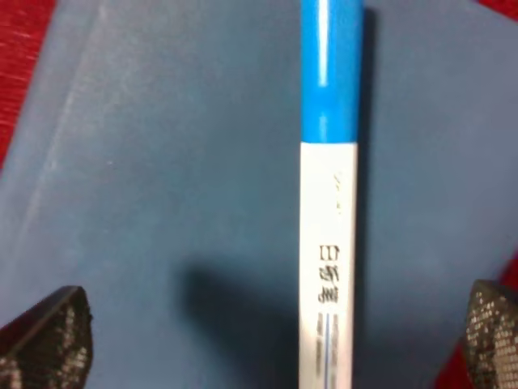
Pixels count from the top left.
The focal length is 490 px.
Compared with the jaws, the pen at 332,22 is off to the right.
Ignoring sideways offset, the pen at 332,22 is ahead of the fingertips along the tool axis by 29 mm.
